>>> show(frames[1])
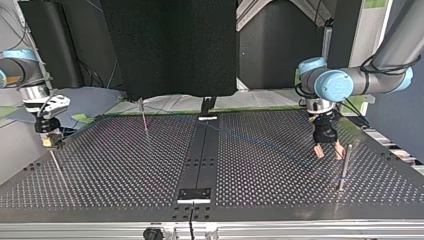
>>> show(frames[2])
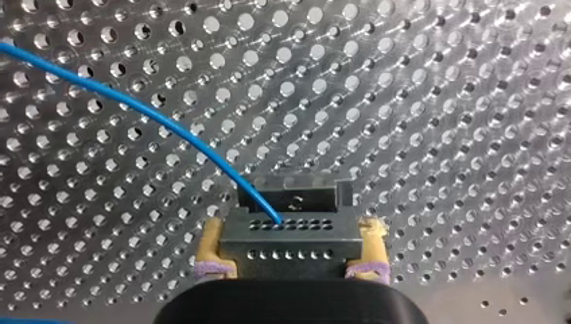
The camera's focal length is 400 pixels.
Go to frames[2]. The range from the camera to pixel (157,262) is 29.9 cm.
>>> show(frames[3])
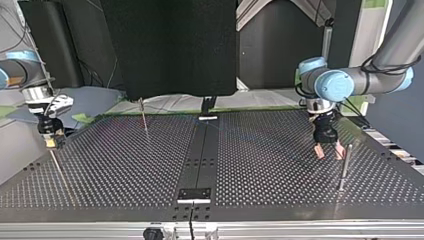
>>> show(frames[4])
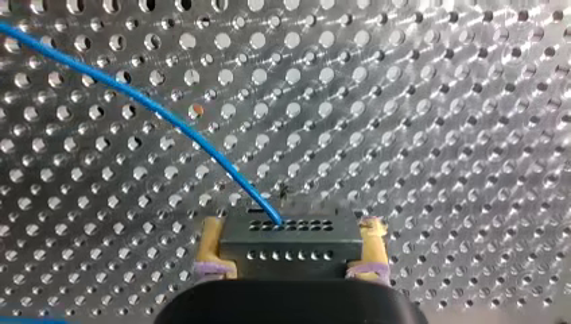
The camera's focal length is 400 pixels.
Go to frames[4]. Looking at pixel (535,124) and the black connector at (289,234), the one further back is pixel (535,124).
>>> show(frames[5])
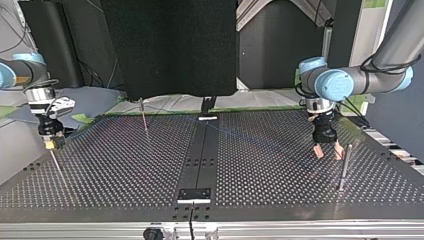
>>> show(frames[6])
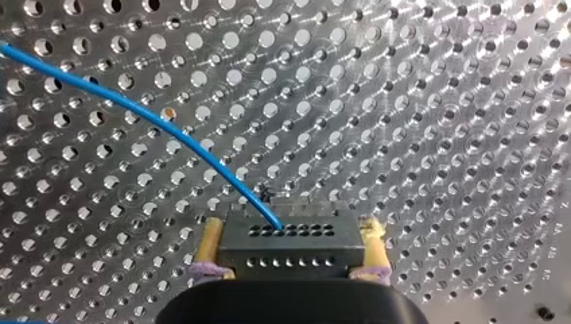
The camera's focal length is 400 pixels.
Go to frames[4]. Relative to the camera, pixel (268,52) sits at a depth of 23.5 cm.
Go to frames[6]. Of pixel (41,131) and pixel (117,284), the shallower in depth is pixel (41,131).
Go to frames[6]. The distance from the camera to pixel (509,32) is 23.6 cm.
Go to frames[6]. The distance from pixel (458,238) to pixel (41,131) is 27.7 cm.
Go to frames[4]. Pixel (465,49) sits 23.6 cm from the camera.
